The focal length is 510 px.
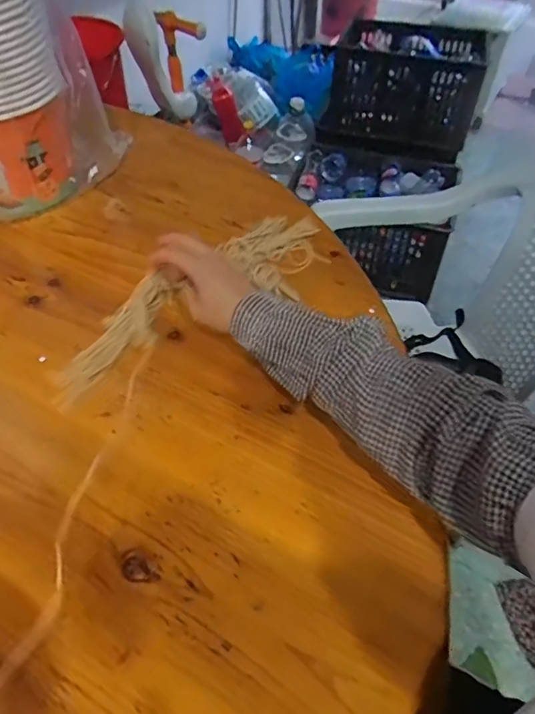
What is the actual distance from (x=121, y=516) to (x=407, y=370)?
254 millimetres

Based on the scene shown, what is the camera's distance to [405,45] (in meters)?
1.515

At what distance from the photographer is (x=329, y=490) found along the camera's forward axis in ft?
1.368

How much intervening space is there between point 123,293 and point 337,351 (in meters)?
0.254

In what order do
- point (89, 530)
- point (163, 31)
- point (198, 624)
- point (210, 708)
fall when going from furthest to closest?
point (163, 31) → point (89, 530) → point (198, 624) → point (210, 708)

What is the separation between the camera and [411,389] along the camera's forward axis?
15.25 inches

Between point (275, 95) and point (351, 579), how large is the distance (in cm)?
197.6

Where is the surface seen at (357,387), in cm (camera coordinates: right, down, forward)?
(7.2, 2.4, 40.5)

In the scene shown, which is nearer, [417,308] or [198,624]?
[198,624]

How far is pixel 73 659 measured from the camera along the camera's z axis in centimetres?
34.3

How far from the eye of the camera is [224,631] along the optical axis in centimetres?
35.3

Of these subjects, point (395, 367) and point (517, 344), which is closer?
point (395, 367)

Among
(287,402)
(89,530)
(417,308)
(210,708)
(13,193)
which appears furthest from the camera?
(417,308)

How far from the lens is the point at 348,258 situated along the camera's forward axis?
0.575m

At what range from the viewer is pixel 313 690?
1.082 feet

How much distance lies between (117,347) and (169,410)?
91mm

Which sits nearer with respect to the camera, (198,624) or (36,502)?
(198,624)

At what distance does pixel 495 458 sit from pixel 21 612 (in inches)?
13.46

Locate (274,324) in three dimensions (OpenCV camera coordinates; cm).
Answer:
(0.6, -2.9, 45.6)

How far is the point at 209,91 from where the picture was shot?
185.8 centimetres

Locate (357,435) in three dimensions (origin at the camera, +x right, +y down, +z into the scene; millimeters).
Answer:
(72, 63, 408)

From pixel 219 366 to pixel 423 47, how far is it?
142.8cm

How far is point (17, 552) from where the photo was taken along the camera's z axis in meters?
0.387
